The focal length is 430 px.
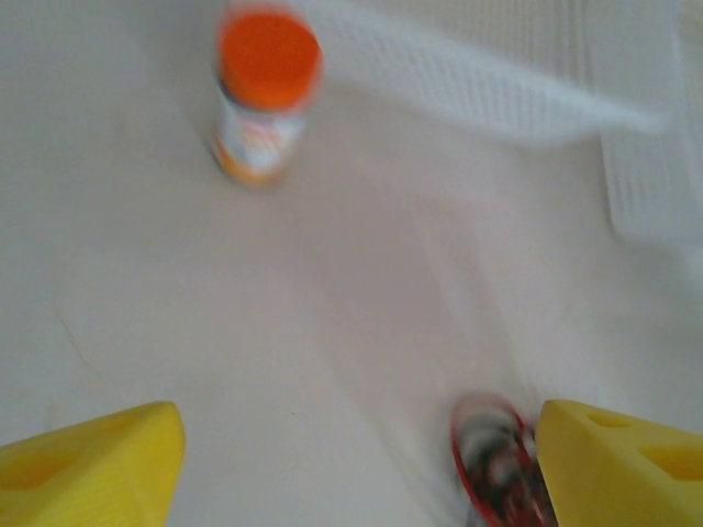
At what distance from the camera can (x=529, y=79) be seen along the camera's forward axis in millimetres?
267

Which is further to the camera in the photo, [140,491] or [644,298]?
[644,298]

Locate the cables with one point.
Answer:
[497, 461]

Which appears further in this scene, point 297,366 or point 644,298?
point 644,298

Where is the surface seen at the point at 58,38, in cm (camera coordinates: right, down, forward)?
(-19.7, -15.1, 28.7)

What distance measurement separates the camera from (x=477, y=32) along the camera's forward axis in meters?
0.403

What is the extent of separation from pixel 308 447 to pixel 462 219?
20.9cm

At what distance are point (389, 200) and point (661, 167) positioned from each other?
21.4cm

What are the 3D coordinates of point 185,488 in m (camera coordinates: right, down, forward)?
(-0.095, 0.128, 0.243)

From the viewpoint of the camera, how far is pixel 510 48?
0.411 meters

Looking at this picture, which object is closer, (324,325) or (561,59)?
(324,325)

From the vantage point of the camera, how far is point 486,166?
1.230ft

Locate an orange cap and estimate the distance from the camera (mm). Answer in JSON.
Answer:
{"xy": [264, 93], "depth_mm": 209}

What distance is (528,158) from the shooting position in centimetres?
39.3

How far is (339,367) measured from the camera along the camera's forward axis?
28.9 cm

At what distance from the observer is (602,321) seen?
372 millimetres

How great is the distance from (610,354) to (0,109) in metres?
0.481

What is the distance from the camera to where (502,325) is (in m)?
0.338

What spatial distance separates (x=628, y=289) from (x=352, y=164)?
0.278 metres
